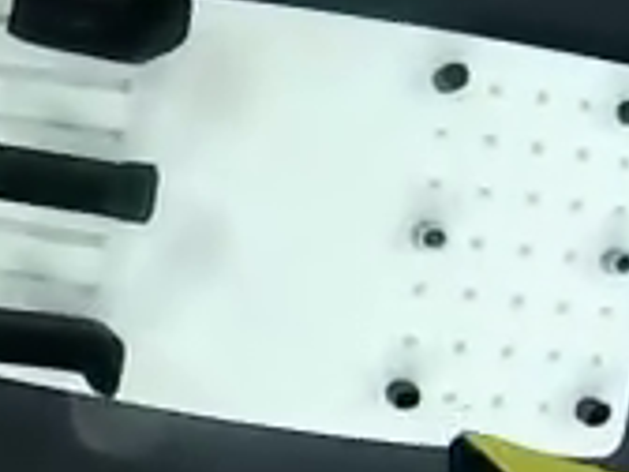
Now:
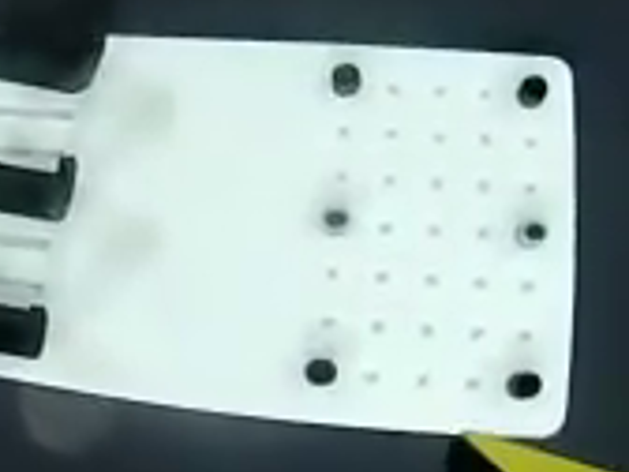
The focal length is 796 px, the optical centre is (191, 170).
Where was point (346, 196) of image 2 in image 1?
[438, 207]
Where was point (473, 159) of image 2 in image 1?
[569, 175]
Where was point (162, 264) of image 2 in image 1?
[237, 270]
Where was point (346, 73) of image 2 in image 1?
[453, 71]
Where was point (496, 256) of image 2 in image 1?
[580, 280]
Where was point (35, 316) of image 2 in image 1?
[103, 332]
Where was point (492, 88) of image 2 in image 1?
[593, 98]
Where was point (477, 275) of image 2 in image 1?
[560, 298]
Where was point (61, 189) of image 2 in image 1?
[136, 192]
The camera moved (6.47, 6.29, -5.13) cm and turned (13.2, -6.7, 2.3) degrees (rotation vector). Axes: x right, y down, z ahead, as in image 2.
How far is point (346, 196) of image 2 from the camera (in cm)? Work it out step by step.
In image 1: (438, 207)
Lens distortion: too large to triangulate
Depth ≈ 31.6 cm
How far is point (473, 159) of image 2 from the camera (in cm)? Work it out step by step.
In image 1: (569, 175)
Lens distortion: too large to triangulate
Depth ≈ 31.0 cm
